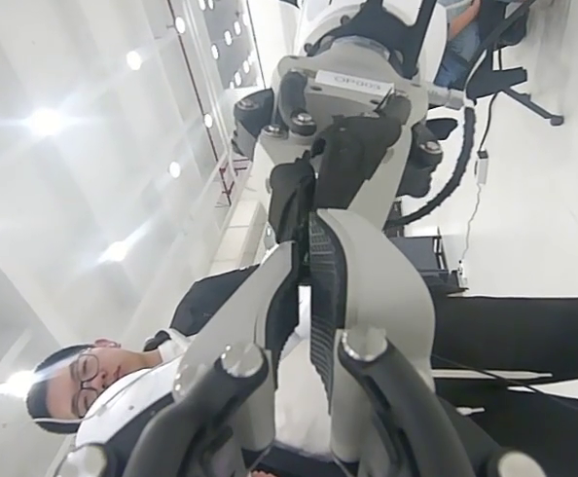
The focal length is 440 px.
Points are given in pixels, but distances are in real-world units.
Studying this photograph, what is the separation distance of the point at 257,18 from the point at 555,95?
16.723 feet

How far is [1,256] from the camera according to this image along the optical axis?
4297 millimetres

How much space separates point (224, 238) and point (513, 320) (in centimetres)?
591.4

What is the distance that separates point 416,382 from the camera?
0.257 ft

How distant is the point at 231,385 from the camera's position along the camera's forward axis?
81 mm

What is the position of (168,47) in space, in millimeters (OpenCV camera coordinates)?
(-1665, -2676, 6123)

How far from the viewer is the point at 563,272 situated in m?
2.188

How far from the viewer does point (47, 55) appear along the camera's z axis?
4.773 meters

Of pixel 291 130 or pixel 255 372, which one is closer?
pixel 255 372

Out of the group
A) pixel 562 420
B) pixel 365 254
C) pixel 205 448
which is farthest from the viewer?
pixel 562 420

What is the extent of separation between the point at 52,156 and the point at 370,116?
17.530 feet

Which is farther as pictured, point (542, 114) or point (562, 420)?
point (542, 114)

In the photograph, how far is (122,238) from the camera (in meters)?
5.434

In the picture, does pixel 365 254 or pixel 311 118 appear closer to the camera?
pixel 365 254

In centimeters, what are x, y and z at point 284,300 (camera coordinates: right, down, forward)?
(-0.1, 1.5, 10.6)

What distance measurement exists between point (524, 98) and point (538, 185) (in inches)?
21.70

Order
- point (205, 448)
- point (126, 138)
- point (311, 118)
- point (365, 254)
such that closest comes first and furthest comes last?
point (205, 448)
point (365, 254)
point (311, 118)
point (126, 138)

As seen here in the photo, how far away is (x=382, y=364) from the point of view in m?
0.081

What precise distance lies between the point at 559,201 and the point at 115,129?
16.109 ft

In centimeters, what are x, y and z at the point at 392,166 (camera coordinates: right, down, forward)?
(4.0, -2.7, 16.4)

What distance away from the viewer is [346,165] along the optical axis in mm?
154

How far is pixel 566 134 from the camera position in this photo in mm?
2099

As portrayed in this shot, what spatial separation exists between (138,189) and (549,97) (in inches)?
185.97
